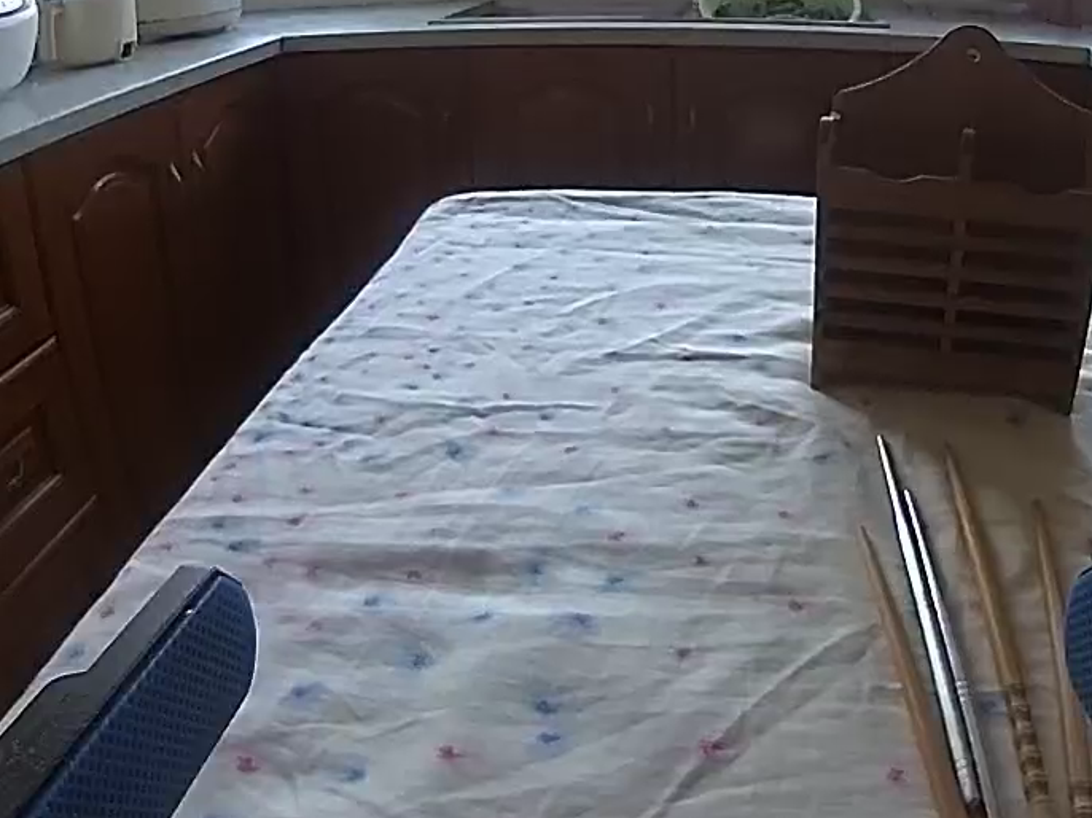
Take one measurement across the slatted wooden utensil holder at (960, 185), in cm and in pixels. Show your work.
Actual span ≈ 19.4 cm
Edges: (941, 387), (978, 27)
Span in pixels = √((978 − 941)² + (387 − 27)²) = 362 px
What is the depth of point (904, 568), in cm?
36.7
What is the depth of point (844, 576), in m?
0.36
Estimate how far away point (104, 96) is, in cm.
117.6
